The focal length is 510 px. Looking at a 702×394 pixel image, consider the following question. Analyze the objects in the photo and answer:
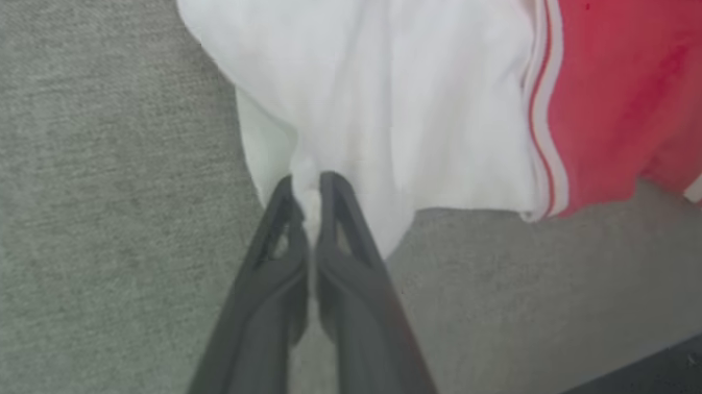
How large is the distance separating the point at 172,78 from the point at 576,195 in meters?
0.115

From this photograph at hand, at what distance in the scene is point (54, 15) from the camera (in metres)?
0.112

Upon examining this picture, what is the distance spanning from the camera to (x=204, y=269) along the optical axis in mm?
127

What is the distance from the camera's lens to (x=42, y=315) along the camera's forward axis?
0.117m

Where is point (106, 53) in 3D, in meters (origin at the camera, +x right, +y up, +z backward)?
(-0.058, 0.034, -0.116)

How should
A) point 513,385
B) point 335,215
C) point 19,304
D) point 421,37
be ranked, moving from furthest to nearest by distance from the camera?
point 513,385 > point 421,37 > point 19,304 > point 335,215

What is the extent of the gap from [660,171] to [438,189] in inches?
2.99

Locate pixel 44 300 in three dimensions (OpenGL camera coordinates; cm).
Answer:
(-7.1, -2.4, -11.6)

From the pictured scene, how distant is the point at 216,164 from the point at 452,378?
0.313ft

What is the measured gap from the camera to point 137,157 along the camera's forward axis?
0.120 m

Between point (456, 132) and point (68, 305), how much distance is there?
0.106 m

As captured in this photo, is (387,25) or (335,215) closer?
(335,215)

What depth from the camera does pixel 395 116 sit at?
134 millimetres

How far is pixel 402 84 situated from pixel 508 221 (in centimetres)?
5.4

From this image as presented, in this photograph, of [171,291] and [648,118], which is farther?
[648,118]

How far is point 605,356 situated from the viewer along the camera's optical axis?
0.184 m

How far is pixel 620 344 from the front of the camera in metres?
0.184

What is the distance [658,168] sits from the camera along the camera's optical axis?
0.160 m

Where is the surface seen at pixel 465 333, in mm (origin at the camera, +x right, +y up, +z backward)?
(34, -40, -157)

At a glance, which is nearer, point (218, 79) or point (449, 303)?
point (218, 79)

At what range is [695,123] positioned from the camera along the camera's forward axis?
15.8cm

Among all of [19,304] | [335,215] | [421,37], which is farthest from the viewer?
[421,37]

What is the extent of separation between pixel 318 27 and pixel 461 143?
5.0cm
